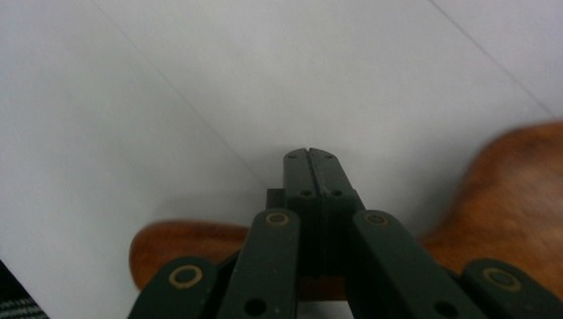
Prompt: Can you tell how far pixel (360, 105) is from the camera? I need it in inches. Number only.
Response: 4.3

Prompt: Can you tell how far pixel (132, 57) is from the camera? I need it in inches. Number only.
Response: 4.7

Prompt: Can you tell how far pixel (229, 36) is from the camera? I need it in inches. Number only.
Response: 4.5

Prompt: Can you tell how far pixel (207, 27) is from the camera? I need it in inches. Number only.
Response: 4.5

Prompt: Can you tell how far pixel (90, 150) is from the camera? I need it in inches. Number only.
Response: 4.8

